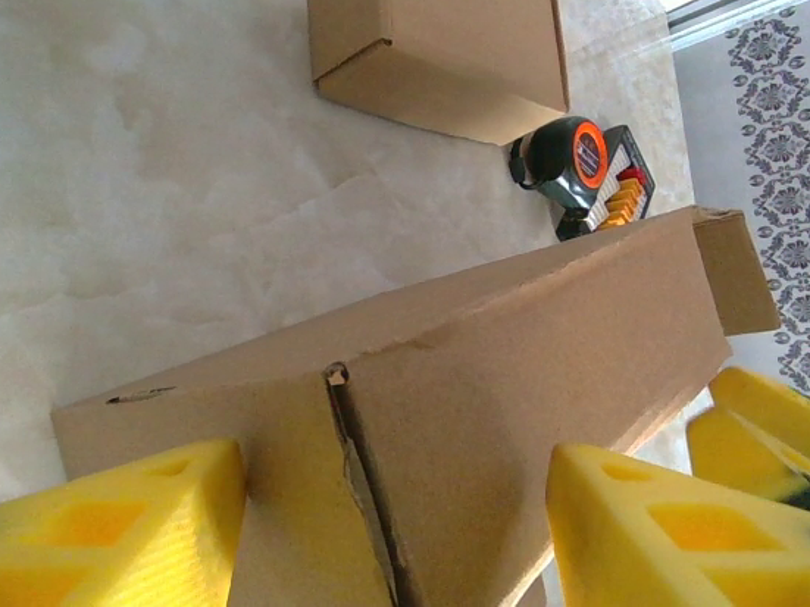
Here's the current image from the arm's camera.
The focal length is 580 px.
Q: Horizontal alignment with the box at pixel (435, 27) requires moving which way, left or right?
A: right
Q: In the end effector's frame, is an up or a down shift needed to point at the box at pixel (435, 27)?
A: up
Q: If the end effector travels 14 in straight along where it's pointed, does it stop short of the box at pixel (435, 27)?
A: no
